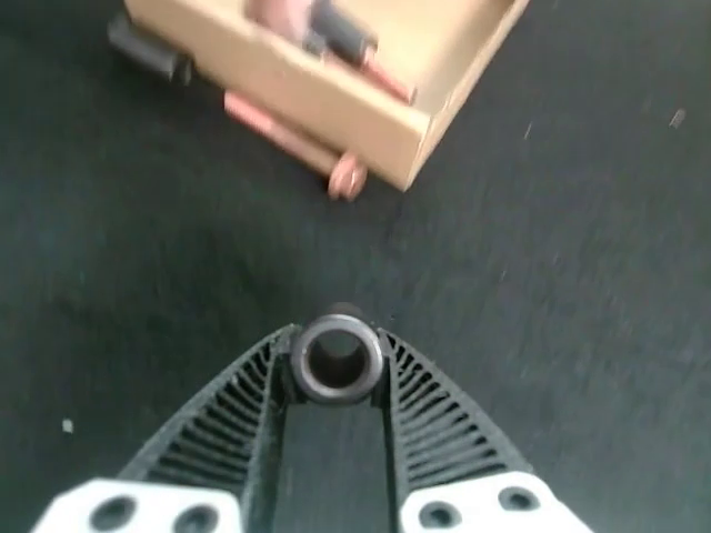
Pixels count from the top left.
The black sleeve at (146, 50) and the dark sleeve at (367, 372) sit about 0.20 m from each other.
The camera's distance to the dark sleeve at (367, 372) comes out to 0.11 m.
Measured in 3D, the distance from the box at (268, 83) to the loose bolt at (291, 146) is 0.03 m.
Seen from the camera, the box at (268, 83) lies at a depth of 0.22 m.
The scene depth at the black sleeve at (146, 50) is 0.23 m.
